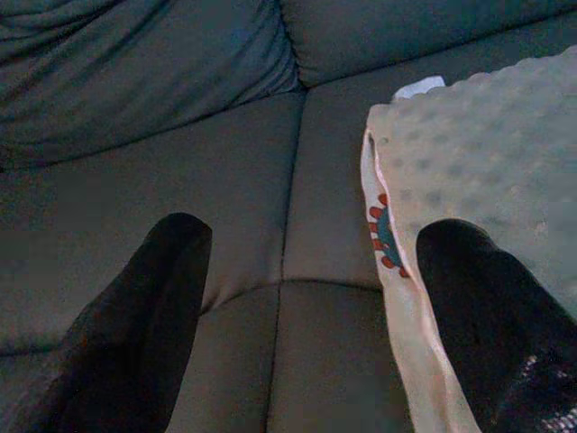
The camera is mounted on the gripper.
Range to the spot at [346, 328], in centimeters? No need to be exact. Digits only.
22
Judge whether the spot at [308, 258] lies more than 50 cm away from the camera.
no
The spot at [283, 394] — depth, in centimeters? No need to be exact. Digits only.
20
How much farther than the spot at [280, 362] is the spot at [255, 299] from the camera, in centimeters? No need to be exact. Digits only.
4
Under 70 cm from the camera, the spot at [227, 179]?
yes
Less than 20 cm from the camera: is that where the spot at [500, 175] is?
yes
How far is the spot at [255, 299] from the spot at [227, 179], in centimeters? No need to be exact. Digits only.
15
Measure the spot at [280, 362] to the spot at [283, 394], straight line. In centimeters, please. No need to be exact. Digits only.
2
